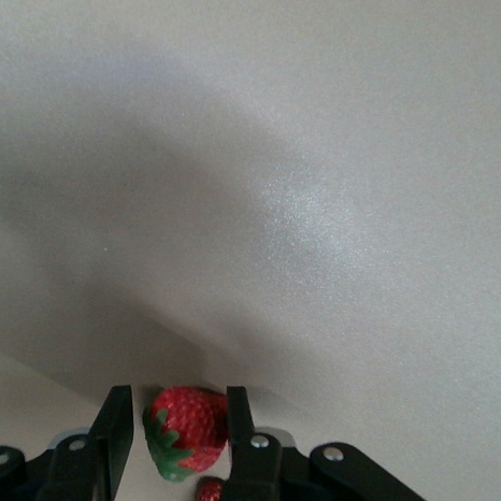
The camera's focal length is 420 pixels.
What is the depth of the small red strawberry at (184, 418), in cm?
14.5
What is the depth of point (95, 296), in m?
0.159
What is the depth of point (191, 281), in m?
0.158
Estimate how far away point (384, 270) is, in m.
0.158
